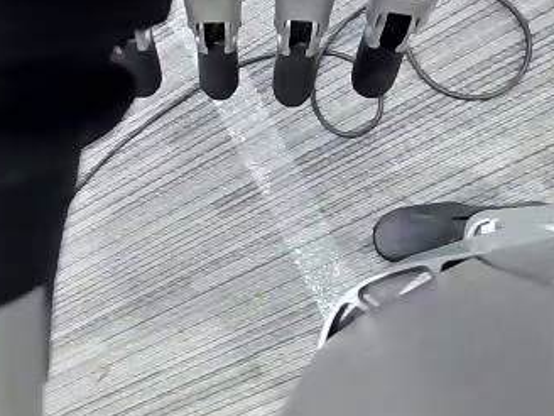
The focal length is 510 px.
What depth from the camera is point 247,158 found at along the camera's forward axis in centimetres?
64.8

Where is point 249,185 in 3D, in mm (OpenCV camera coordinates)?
(-36, -29, 649)

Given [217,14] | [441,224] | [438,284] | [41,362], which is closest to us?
[41,362]

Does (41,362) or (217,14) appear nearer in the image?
(41,362)

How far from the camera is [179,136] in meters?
0.657

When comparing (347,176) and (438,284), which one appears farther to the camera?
(347,176)

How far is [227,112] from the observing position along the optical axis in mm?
649

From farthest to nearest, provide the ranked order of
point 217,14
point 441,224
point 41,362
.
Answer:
point 441,224 > point 217,14 > point 41,362

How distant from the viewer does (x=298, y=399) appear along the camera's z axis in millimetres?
157

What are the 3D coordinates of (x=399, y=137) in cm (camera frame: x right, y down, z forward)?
(14.3, -8.4, 62.5)

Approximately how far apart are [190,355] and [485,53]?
512 mm

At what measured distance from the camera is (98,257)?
677 millimetres

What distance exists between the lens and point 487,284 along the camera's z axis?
163mm

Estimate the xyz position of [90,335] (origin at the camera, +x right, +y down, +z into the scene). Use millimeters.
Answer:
(-256, 175, 682)

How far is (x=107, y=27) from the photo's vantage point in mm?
52

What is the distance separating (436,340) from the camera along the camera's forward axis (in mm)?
137

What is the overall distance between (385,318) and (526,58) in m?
0.538

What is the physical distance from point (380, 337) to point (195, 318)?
0.536 meters

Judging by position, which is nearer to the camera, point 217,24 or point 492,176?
point 217,24

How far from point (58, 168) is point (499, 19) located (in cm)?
65.1

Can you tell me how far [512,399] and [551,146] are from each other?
1.874 feet

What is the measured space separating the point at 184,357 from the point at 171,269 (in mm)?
114

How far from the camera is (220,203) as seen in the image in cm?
65.4
